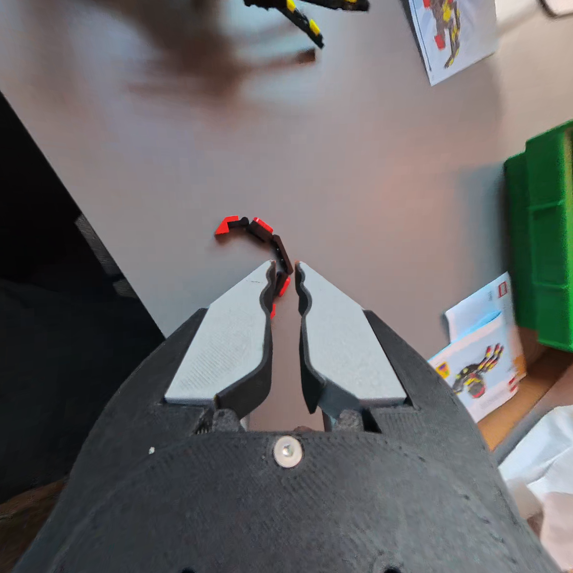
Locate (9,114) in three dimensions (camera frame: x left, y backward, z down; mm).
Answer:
(267, -232, -166)

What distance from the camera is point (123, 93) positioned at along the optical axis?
13.7cm

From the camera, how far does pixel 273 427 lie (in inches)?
7.22

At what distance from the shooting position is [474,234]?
0.812 feet

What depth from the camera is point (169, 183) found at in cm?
14.8

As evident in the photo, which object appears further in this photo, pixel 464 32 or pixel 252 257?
pixel 464 32

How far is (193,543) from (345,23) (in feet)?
0.94

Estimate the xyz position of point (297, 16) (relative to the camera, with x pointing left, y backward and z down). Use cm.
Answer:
(-0.7, -14.9, -16.7)

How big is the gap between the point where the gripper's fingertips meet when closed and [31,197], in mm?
331

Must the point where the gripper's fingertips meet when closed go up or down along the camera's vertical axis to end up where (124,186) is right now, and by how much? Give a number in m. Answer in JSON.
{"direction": "up", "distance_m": 0.044}

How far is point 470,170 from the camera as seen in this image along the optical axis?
0.783ft

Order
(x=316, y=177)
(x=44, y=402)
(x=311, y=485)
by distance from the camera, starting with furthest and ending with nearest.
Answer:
(x=44, y=402)
(x=316, y=177)
(x=311, y=485)

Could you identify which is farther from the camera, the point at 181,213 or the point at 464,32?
the point at 464,32

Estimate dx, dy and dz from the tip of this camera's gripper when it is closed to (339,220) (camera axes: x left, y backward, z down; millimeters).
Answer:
(-42, -39, -39)

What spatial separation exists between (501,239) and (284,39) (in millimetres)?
281

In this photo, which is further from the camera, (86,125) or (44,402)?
(44,402)

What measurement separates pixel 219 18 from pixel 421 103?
6.78 inches

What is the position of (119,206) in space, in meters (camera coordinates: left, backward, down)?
(0.097, -0.140, -0.047)

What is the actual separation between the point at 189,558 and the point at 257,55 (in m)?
0.23

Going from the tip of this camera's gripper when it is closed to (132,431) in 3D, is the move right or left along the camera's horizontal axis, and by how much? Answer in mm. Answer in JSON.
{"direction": "left", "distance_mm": 36}

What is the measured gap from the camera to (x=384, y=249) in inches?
8.24

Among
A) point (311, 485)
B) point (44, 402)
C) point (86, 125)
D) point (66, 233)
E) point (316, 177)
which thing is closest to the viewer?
point (311, 485)

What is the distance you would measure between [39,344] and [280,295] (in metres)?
0.27

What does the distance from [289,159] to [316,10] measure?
0.355 ft

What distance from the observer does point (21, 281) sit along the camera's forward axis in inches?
13.33

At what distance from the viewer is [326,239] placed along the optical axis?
0.619ft

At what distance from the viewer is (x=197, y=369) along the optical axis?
0.07 meters
